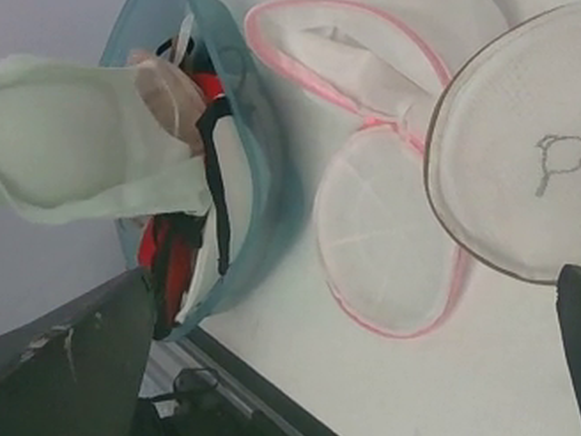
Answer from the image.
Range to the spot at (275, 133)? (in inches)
~25.2 in

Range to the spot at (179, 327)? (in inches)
~25.4 in

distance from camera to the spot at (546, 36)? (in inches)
~11.8 in

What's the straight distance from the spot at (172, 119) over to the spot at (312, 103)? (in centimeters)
~12.7 cm

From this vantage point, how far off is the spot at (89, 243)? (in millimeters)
~925 mm

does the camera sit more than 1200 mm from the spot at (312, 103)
no

